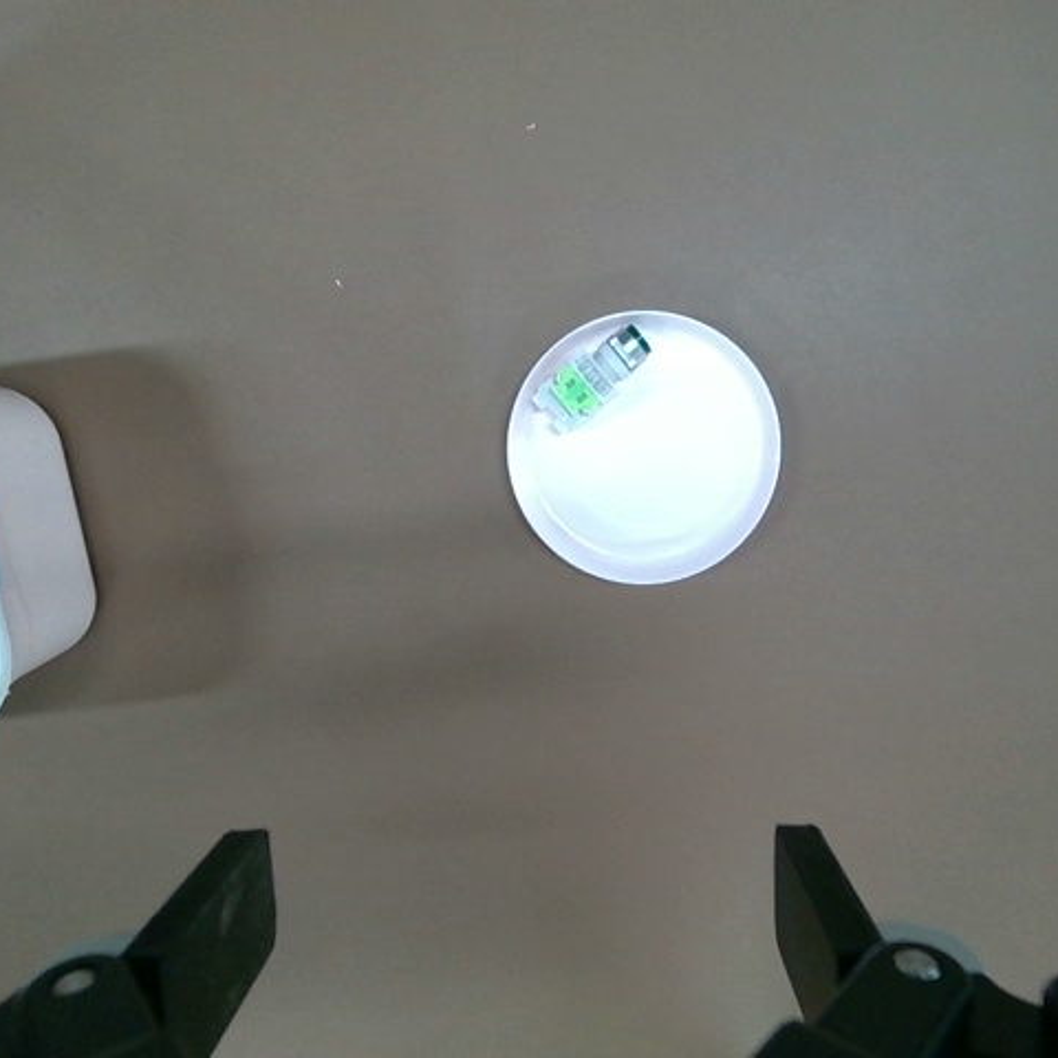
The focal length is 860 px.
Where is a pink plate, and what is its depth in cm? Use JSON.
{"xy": [651, 486], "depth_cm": 59.5}
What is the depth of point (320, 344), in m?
0.596
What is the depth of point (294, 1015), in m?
0.681
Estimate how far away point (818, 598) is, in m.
0.605
